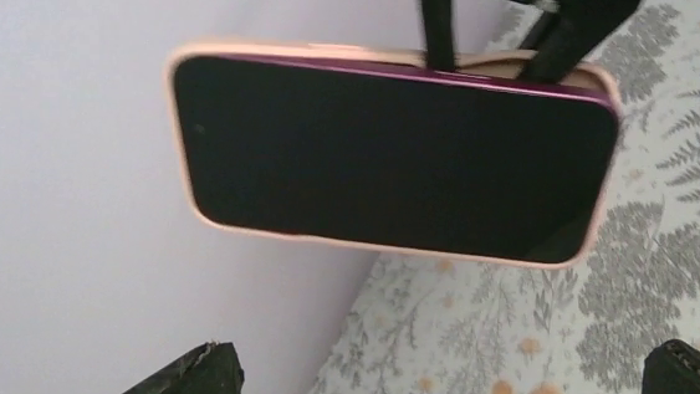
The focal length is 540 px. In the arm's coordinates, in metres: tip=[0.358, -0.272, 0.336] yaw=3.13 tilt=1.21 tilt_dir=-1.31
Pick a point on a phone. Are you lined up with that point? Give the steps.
Phone: at (392, 157)
Where the gripper would land if it went straight down: below the picture
Offset right in the picture ≈ -0.036 m
Offset up in the picture ≈ 0.087 m
Picture right, in the arm's axes = (cos(yaw), sin(yaw)) = (cos(3.13), sin(3.13)) = (-1.000, 0.012)
Picture up, in the arm's axes = (-sin(yaw), cos(yaw)) = (-0.012, -1.000)
Move = offset right × picture right + offset up × picture up = -0.036 × (-1.000, 0.012) + 0.087 × (-0.012, -1.000) = (0.035, -0.087) m
Goal = tip + move = (0.358, -0.272) + (0.035, -0.087) = (0.393, -0.359) m
Length of the move = √(0.035² + (-0.087)²) = 0.094 m
Lined up (within 0.02 m)? 0.094 ≥ 0.02, so no
